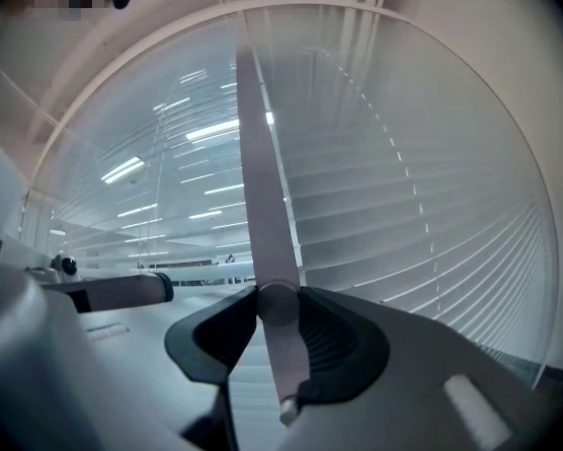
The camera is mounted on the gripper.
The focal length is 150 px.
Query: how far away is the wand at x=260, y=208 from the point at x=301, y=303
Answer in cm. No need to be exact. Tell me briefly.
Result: Close to 7 centimeters.
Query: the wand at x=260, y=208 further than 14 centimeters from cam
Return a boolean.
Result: False
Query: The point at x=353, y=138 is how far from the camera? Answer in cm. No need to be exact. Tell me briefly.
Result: Estimated at 18 centimeters.
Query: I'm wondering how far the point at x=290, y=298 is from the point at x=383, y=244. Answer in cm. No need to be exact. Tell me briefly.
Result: ~13 centimeters
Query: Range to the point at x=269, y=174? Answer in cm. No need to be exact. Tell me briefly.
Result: Estimated at 11 centimeters.
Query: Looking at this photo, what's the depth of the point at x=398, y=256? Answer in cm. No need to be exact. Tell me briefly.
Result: About 15 centimeters.
